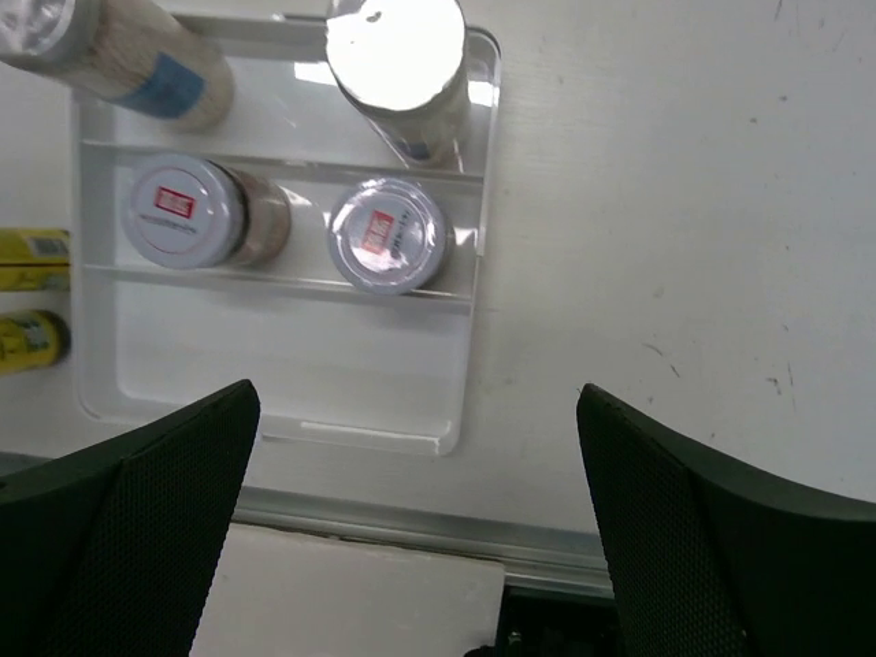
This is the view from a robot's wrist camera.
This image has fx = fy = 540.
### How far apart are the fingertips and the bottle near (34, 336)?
358 millimetres

